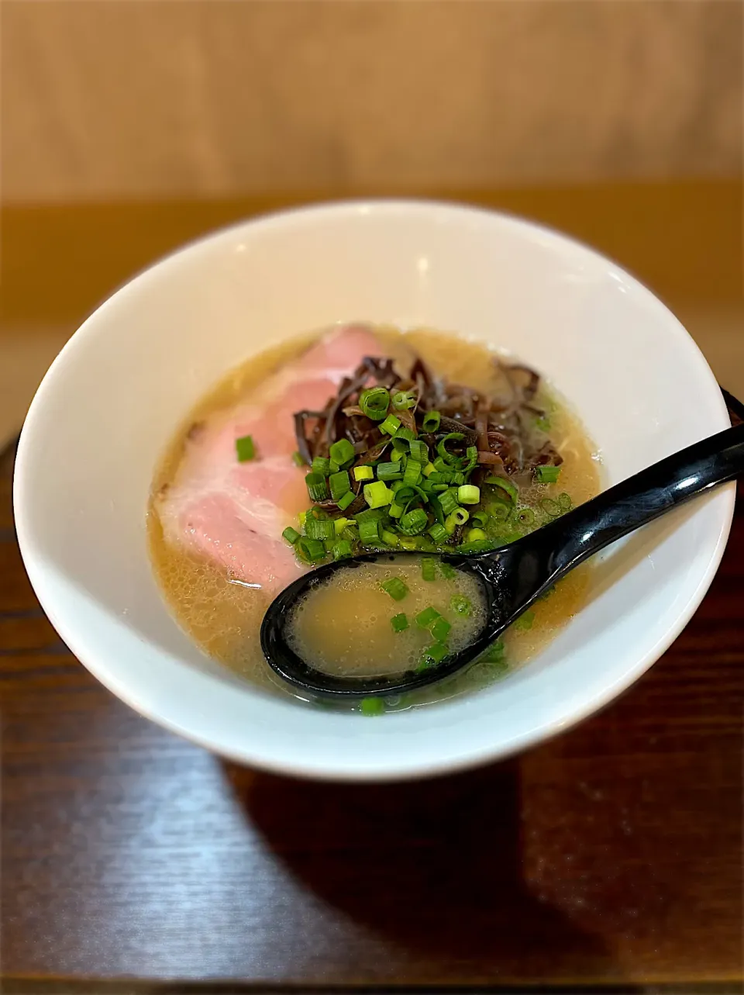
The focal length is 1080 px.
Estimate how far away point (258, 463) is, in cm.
37.6
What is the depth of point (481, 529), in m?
0.338
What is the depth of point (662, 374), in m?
0.329
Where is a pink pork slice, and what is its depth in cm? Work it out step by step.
Pixel: (266, 481)
Edges: (208, 558), (347, 326)
Size in pixels = sqrt((347 - 208)**2 + (558 - 326)**2) = 270 px
Actual size ~ 9.3 cm
Depth = focal length * actual size / size in pixels = 1080 * 9.3 / 270 = 37.2 cm
